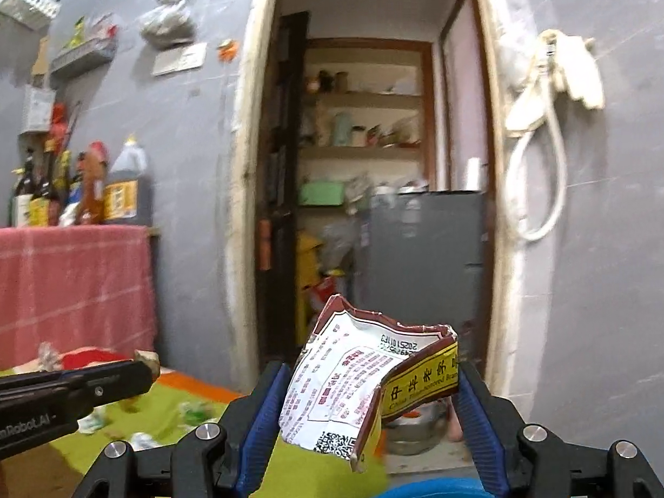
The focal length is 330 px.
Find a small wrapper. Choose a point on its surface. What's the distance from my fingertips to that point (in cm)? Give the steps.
Where the fingertips would meet: pixel (367, 372), depth ~ 12.9 cm
Small wrapper: pixel (366, 367), depth ~ 10.1 cm
Ahead = object depth - fingertip depth = 10.1 - 12.9 = -2.8 cm
Right of the fingertips ~ -0.1 cm
Down from the fingertips ~ -0.9 cm
Straight-line distance = sqrt(ahead**2 + right**2 + down**2) = sqrt((-2.8)**2 + (-0.1)**2 + (-0.9)**2) = 2.9 cm
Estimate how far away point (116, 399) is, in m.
0.127
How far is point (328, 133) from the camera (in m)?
1.991
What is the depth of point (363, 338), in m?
0.114
